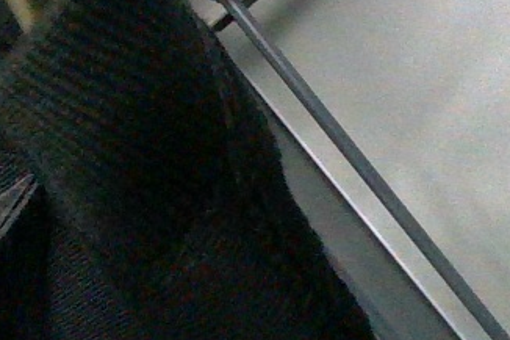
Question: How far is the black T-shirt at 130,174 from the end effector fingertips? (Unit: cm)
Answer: ~4.0 cm

